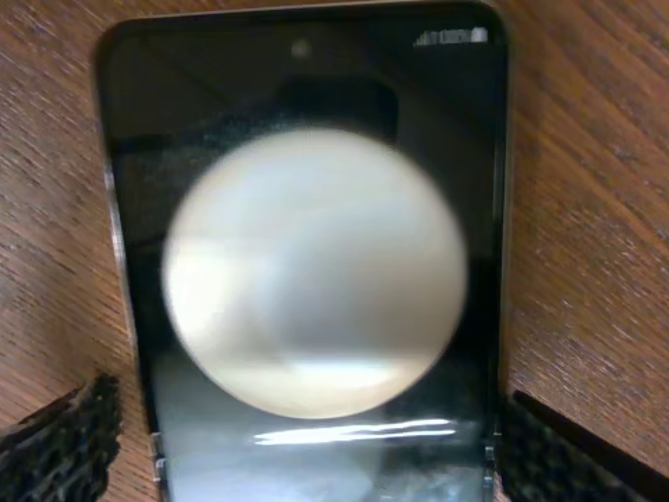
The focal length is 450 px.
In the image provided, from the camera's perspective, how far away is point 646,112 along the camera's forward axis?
0.309ft

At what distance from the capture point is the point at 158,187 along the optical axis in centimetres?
8.4

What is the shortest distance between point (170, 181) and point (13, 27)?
43 millimetres

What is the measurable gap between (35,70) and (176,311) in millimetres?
55

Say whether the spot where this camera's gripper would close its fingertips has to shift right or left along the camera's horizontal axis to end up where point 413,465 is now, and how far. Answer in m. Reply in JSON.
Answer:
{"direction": "right", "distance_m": 0.022}

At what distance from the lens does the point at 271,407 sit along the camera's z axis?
0.302 feet

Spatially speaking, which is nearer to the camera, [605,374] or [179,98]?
[179,98]

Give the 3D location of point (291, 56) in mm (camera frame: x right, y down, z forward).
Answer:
(-8, -35, 81)

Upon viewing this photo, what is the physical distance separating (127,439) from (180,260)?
0.159ft

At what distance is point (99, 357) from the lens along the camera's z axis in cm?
9.7

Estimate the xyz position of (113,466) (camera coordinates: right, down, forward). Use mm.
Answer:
(-52, 50, 103)

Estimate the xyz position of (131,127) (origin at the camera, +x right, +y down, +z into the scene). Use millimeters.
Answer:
(-38, -23, 82)

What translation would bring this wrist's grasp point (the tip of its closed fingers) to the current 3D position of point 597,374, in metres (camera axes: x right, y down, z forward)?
(0.065, -0.006, 0.010)

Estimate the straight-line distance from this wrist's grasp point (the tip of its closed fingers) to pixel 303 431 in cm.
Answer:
0.4

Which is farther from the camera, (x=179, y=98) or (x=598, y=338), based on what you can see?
(x=598, y=338)

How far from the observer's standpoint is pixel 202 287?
87mm

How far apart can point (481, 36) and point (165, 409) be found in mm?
95

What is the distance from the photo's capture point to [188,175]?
83 millimetres

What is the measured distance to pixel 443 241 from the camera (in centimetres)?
8.8

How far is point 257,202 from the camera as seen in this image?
0.084m

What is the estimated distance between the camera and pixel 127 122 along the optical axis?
0.269ft

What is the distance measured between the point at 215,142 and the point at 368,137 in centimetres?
2.8
